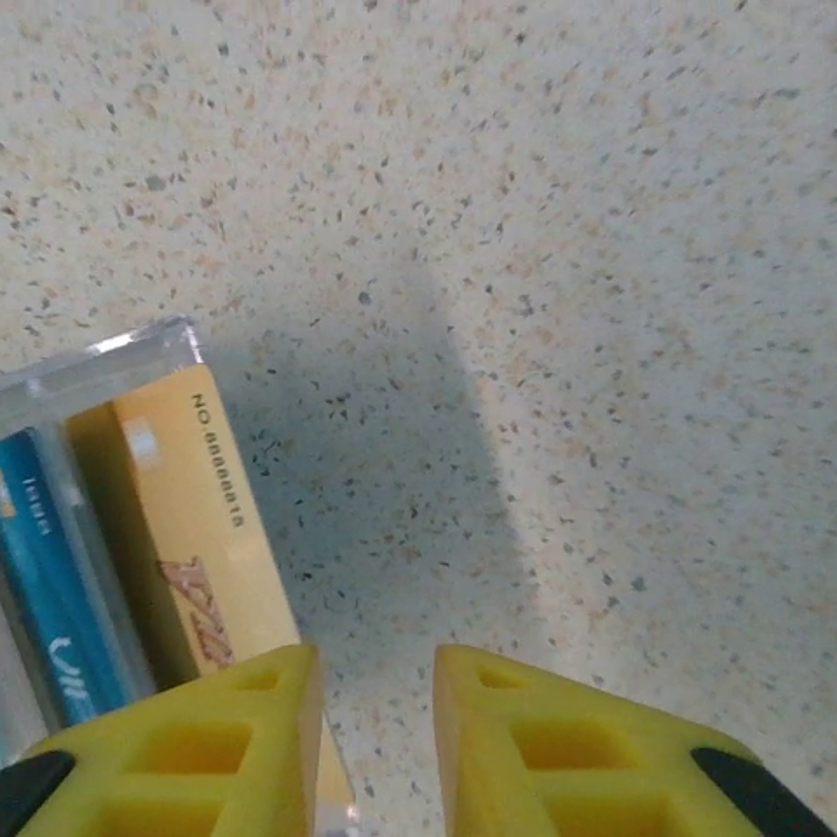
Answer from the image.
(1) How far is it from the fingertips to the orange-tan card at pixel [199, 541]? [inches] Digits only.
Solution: 2.0
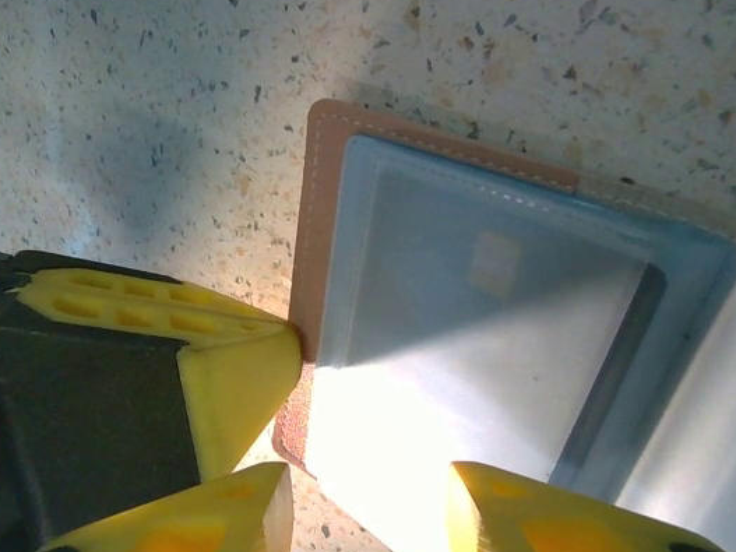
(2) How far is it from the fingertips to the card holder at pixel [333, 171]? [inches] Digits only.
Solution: 2.8
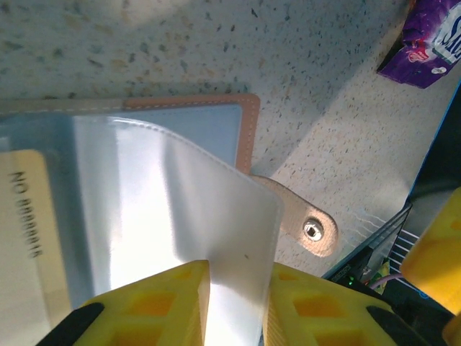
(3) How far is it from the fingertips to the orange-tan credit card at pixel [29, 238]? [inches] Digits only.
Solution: 2.4
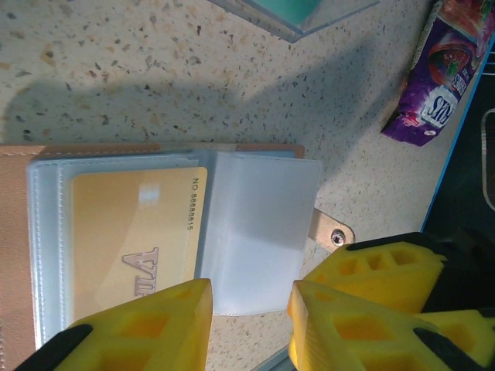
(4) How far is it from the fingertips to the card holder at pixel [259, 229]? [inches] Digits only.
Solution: 2.8
